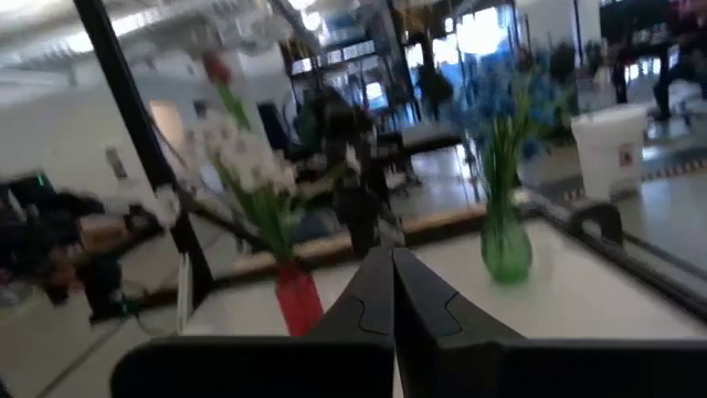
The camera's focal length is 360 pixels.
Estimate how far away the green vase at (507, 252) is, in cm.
54.7
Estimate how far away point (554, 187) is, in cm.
313.9
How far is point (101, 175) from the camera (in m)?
4.506
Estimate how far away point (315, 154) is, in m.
0.586
